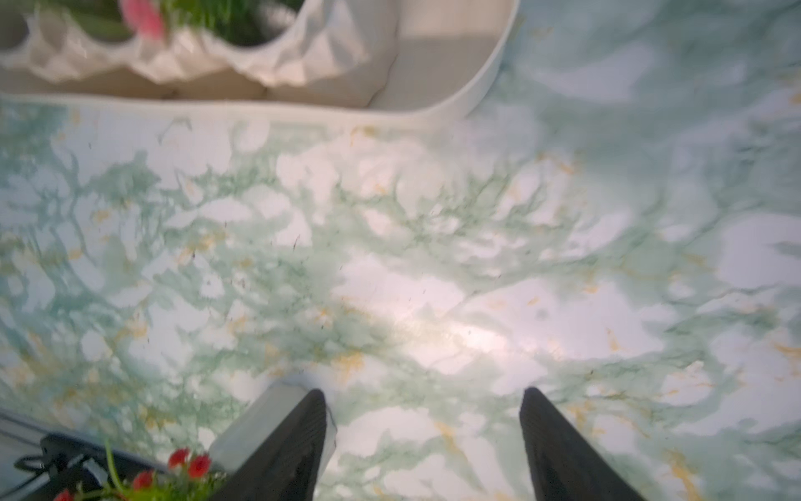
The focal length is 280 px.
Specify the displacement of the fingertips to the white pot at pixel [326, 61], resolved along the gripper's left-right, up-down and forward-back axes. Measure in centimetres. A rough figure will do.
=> 5 to the left / 10 up / 10 forward
